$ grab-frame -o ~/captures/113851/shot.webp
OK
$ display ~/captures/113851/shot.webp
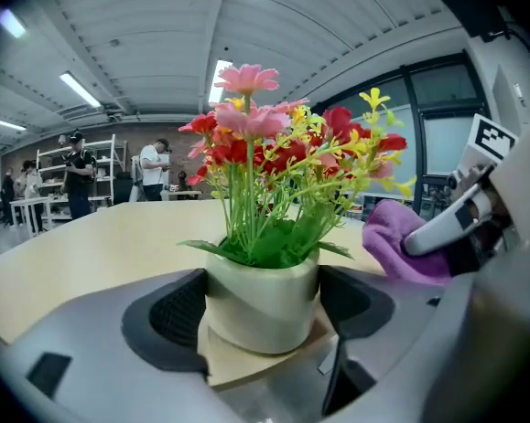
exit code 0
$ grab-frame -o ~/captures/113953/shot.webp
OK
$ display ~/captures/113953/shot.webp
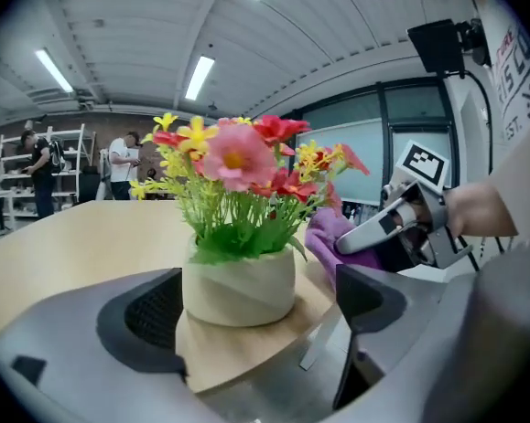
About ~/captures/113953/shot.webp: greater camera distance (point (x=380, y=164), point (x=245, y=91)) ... point (x=245, y=91)
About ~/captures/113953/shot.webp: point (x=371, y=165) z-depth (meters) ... 1.64
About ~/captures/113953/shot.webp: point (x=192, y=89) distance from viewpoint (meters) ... 1.74
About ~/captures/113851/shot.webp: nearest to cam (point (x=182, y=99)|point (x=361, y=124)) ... point (x=361, y=124)
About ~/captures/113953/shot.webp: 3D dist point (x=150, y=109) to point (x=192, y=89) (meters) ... 1.42
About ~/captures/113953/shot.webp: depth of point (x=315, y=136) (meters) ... 2.31
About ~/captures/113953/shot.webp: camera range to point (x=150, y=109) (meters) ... 2.12
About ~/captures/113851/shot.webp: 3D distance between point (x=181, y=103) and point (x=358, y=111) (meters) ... 3.90
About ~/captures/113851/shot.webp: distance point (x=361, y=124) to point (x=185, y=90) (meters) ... 3.54
